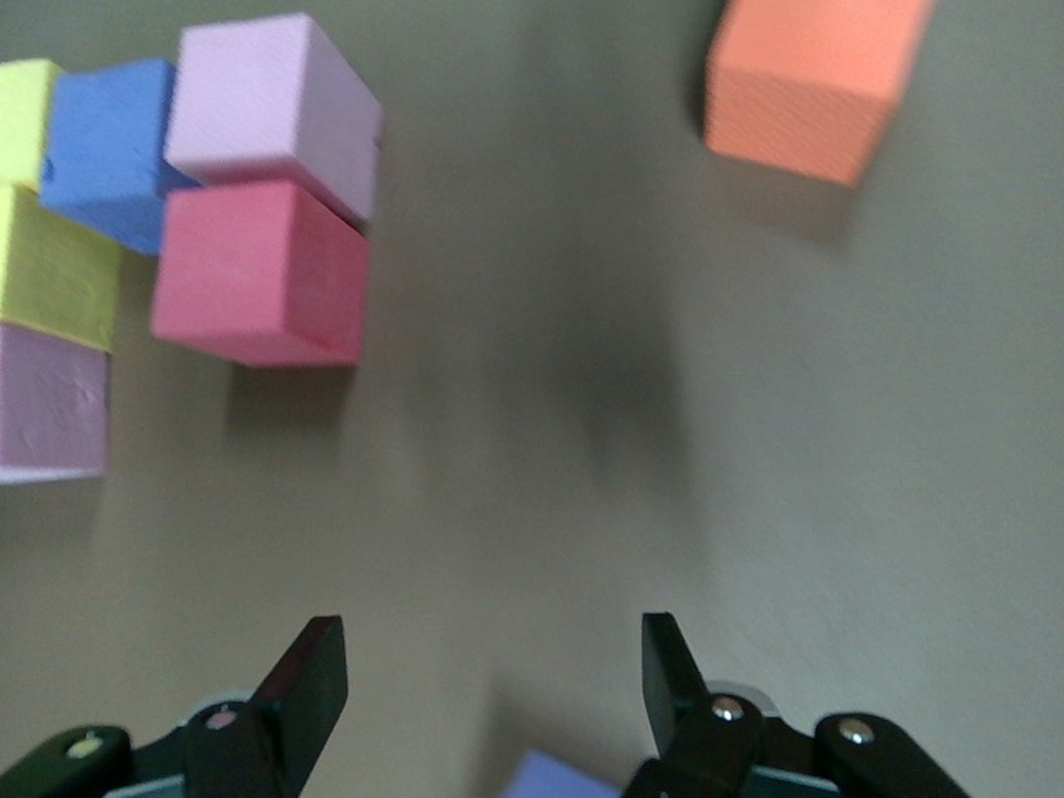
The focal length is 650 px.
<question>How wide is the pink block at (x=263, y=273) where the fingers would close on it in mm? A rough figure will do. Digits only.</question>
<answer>82</answer>
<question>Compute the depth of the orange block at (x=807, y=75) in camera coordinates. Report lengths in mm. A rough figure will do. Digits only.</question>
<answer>209</answer>
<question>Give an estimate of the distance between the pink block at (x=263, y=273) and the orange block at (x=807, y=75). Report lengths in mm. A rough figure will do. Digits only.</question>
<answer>202</answer>
